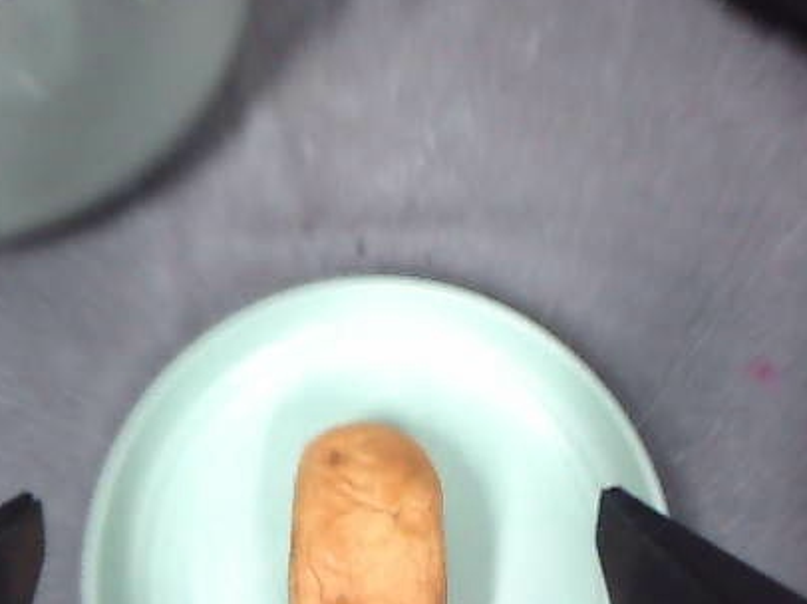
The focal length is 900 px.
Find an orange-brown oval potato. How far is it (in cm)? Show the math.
Location: (368, 537)
Edge pixels: (288, 572), (443, 567)
Size in pixels = sqrt((443 - 288)^2 + (572 - 567)^2) = 155 px
Actual size ≈ 4.9 cm
Depth = focal length * actual size / size in pixels = 900 * 4.9 / 155 = 28.5 cm
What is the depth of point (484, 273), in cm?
36.4
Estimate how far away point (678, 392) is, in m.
0.335
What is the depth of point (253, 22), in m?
0.427
